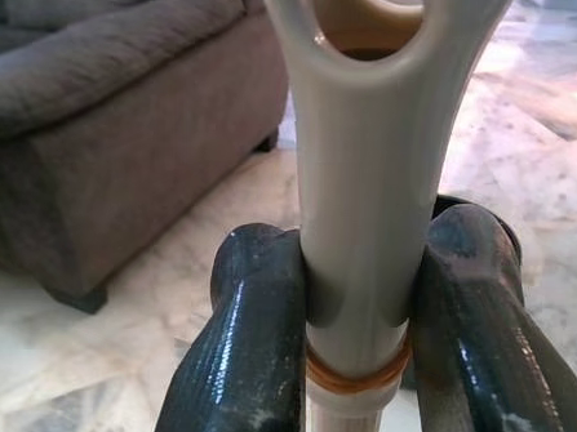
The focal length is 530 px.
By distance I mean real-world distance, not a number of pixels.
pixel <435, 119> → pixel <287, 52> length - 2.0 cm
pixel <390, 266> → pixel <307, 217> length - 1.5 cm
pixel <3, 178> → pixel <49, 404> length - 41.9 cm
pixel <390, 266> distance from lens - 8.2 cm
